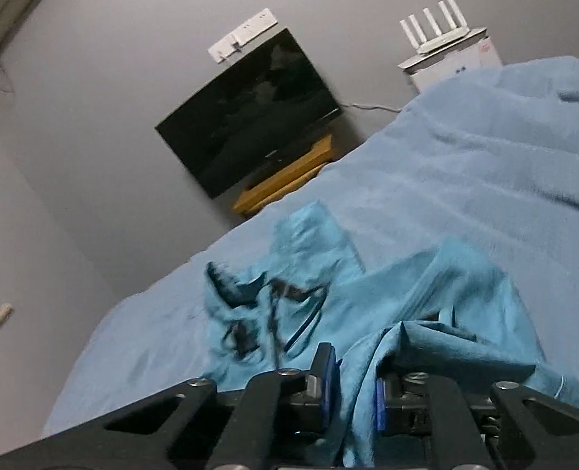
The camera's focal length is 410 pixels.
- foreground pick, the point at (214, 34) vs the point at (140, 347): the point at (140, 347)
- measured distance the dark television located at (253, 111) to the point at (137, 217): 97 centimeters
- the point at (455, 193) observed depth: 60 centimeters
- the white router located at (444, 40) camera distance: 152 centimeters
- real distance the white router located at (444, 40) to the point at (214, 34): 105 centimeters
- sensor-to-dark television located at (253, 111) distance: 174 centimeters
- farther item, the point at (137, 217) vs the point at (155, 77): the point at (137, 217)
